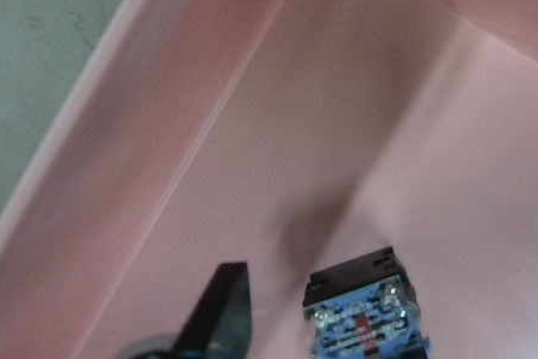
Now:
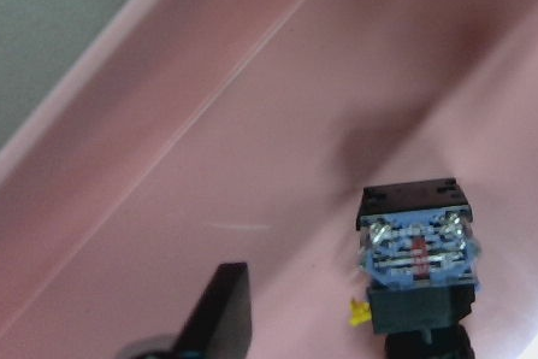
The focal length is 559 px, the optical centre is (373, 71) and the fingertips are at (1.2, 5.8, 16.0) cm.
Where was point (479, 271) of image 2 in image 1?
[429, 331]
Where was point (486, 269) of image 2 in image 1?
[440, 325]
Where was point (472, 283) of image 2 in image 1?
[420, 346]
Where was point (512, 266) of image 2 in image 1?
[464, 316]
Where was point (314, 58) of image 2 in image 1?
[240, 163]
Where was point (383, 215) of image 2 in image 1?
[324, 301]
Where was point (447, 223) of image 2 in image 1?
[383, 295]
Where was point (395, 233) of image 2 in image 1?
[337, 316]
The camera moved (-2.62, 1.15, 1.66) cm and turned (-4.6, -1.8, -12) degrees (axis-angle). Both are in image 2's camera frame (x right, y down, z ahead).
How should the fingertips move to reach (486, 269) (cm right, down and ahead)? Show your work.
In image 1: (440, 325)
Lens distortion: small
With the camera's turn undone = (440, 325) rotated by (4.6, 1.8, 12) degrees = (407, 283)
Shift in x = 407 − 486 = -79 px
Pixels from centre = 407 − 373 = 34 px
Depth = (focal length × move right − pixels from centre × move ahead) / shift = (559 × (-2.62) − 34 × 1.66) / (-79) = (-1464.58 − 56.44) / (-79) = -1521.02 / (-79) = 19.3 cm
Right of the camera = (x − centre x) × depth / focal length = (486 − 373) × 19.3 / 559 = 3.9 cm
Down from the camera = (y − centre y) × depth / focal length = (269 − 71) × 19.3 / 559 = 6.8 cm
Offset = (right, down, depth) − fingertips = (3.9, 6.8, 19.3) − (1.2, 5.8, 16.0) = (2.7, 1.0, 3.3) cm
Between the fingers? no
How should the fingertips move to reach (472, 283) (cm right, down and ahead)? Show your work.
In image 1: (420, 346)
Lens distortion: small
With the camera's turn undone = (420, 346) rotated by (4.6, 1.8, 12) degrees = (384, 298)
Shift in x = 384 − 472 = -88 px
Pixels from centre = 384 − 373 = 11 px
Depth = (focal length × move right − pixels from centre × move ahead) / shift = (559 × (-2.62) − 11 × 1.66) / (-88) = (-1464.58 − 18.26) / (-88) = -1482.84 / (-88) = 16.9 cm
Right of the camera = (x − centre x) × depth / focal length = (472 − 373) × 16.9 / 559 = 3.0 cm
Down from the camera = (y − centre y) × depth / focal length = (283 − 71) × 16.9 / 559 = 6.4 cm
Offset = (right, down, depth) − fingertips = (3.0, 6.4, 16.9) − (1.2, 5.8, 16.0) = (1.8, 0.6, 0.9) cm
Between the fingers? maybe
